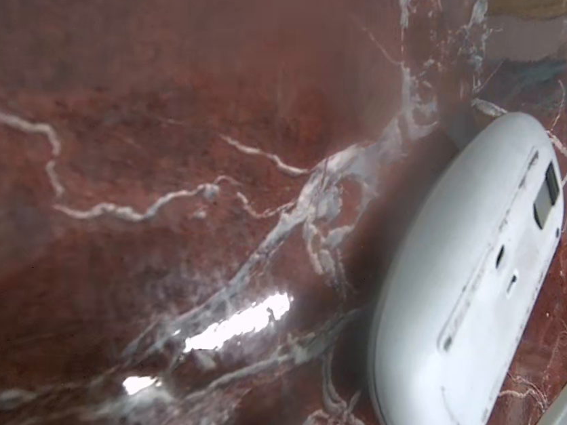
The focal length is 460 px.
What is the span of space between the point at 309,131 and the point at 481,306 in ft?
0.209

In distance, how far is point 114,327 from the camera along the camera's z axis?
9.1cm

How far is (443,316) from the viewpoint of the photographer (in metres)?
0.109

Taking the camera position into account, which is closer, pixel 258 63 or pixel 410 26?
pixel 258 63

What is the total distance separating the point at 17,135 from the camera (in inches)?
3.21

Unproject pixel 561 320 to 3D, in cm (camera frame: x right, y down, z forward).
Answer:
(13.5, 4.9, 21.0)

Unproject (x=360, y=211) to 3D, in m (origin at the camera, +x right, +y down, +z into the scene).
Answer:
(0.023, 0.000, 0.130)

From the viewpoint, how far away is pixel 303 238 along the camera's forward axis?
0.385 ft

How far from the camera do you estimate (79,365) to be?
88 millimetres

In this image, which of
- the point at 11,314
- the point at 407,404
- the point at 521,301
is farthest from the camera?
the point at 521,301

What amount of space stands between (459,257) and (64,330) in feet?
0.297

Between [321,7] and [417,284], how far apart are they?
72 mm

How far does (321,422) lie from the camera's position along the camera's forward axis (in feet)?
0.401

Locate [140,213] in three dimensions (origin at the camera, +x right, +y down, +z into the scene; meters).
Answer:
(-0.028, 0.000, 0.094)

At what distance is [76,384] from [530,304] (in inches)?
5.06

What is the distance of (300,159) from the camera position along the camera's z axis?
0.117 m

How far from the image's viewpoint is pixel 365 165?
0.130 m

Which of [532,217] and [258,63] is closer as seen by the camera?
[258,63]

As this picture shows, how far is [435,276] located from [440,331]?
1.3cm

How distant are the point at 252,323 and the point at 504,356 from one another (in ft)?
0.253

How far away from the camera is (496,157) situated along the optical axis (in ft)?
0.424

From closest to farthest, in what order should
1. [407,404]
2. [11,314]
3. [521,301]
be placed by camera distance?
1. [11,314]
2. [407,404]
3. [521,301]
